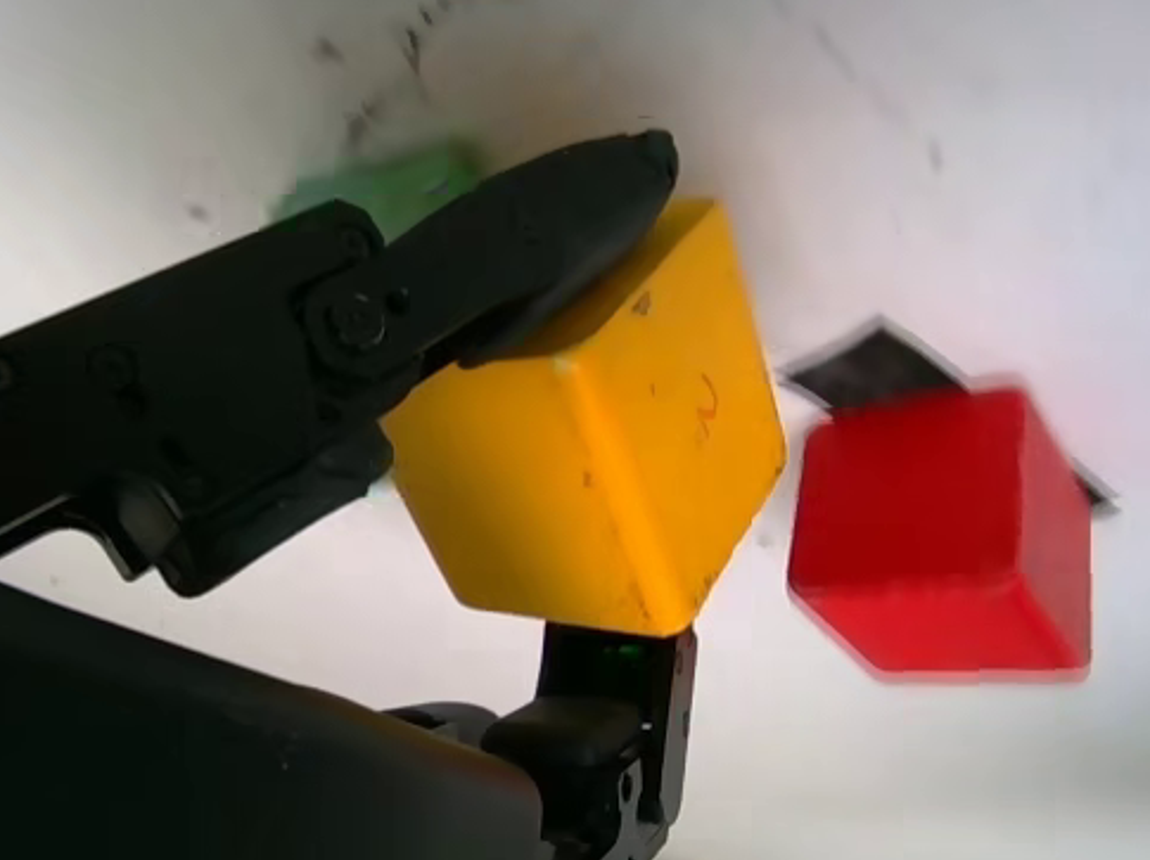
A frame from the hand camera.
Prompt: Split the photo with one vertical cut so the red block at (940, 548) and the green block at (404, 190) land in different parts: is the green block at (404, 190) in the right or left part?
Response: left

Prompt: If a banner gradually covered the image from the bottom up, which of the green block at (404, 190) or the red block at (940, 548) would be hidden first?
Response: the red block

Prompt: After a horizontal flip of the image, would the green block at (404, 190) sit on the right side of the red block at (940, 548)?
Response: yes

